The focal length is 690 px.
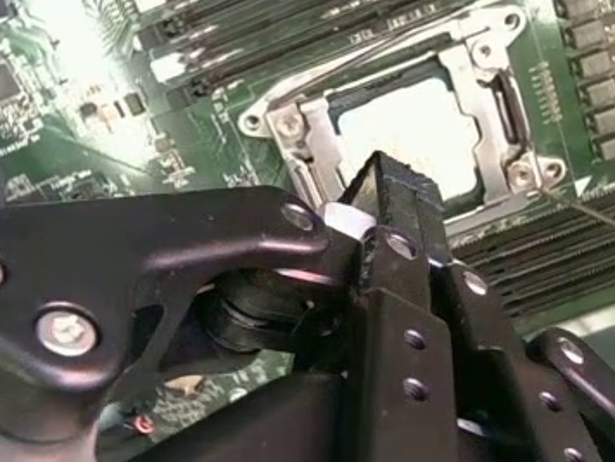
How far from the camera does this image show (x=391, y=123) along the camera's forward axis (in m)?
0.23

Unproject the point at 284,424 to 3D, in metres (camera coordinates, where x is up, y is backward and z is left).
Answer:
(-0.022, -0.080, 0.003)

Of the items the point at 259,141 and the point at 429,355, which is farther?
the point at 259,141

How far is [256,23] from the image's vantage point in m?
0.23

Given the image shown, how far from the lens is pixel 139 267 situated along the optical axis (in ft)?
0.29

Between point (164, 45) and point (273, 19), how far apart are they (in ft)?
0.12

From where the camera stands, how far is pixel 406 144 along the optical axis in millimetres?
236

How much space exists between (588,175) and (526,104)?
37 millimetres

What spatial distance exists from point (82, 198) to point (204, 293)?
159mm

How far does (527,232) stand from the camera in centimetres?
25.5

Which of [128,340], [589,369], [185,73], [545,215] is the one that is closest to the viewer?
[128,340]

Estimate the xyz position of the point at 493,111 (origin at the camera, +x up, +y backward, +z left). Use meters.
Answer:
(0.041, -0.233, -0.064)

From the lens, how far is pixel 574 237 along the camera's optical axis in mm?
255

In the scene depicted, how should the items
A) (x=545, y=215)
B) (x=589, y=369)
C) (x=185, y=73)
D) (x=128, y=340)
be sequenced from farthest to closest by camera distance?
(x=545, y=215), (x=185, y=73), (x=589, y=369), (x=128, y=340)

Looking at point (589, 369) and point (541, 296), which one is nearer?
point (589, 369)

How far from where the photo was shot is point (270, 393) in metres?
0.09

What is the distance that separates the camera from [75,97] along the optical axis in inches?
9.51

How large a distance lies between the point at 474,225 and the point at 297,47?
0.302ft

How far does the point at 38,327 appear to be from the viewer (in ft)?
0.23

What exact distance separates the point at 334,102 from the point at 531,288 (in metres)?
0.11

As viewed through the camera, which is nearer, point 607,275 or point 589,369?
point 589,369

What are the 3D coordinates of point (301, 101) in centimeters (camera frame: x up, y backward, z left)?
(4.4, -23.5, 0.2)
